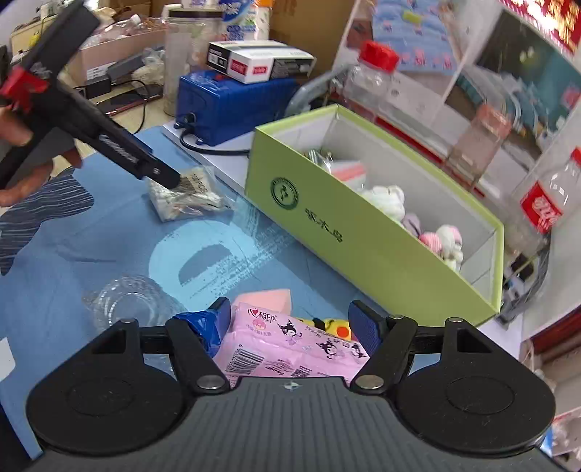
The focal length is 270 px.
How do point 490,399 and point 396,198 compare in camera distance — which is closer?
point 490,399

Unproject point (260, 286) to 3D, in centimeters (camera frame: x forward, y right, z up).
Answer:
(26.2, -3.1, -4.8)

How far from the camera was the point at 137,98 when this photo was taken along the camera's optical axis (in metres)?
0.430

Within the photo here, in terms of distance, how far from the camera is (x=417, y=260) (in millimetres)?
206

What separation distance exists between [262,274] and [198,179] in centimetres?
13.4

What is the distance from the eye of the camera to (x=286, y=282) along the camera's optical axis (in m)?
0.271

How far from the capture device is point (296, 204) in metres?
0.265

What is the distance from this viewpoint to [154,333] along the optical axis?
3.13 inches

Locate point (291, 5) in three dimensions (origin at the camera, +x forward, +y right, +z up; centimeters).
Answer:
(40.0, 0.0, 47.0)

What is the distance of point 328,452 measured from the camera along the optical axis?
36 mm

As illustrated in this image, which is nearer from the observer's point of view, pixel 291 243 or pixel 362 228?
pixel 362 228

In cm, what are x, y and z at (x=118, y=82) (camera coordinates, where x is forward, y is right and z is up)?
(46.5, -41.0, 36.5)

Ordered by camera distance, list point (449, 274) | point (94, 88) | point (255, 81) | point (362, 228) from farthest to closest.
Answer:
1. point (94, 88)
2. point (255, 81)
3. point (362, 228)
4. point (449, 274)

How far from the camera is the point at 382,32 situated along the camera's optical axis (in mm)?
340

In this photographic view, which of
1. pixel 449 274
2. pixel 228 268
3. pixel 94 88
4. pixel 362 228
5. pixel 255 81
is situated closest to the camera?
pixel 449 274

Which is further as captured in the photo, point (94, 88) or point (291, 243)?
point (94, 88)

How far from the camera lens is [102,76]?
426 millimetres

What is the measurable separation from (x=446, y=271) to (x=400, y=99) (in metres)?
0.344

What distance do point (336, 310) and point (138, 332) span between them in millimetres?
216

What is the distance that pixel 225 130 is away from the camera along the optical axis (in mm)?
353

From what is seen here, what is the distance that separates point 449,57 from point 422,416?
0.474m

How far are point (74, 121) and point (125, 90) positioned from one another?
0.464 meters

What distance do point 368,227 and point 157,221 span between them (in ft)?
0.730
